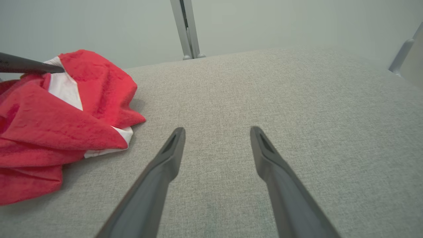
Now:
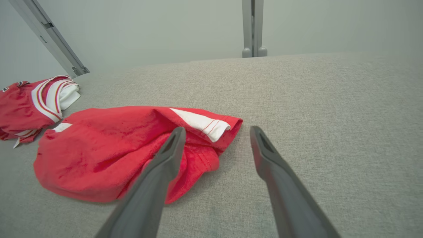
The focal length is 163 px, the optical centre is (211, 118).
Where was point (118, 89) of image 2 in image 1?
hidden
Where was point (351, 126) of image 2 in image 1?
[249, 104]
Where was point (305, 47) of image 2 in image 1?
[238, 51]
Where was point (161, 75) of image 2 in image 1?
hidden
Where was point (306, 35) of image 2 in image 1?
[236, 40]
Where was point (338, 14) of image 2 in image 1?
[258, 21]
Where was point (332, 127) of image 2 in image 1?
[233, 107]
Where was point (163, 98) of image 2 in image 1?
hidden
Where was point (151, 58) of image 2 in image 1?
hidden
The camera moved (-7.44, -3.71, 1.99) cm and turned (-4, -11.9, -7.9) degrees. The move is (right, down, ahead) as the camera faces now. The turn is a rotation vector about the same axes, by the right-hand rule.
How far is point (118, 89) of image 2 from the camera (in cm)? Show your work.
Same point in image 1: hidden, so can't triangulate
Depth by eye ≈ 38.8 cm
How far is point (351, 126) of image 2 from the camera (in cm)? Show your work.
Same point in image 1: (249, 104)
Lens distortion: too large to triangulate
Depth by eye ≈ 21.1 cm
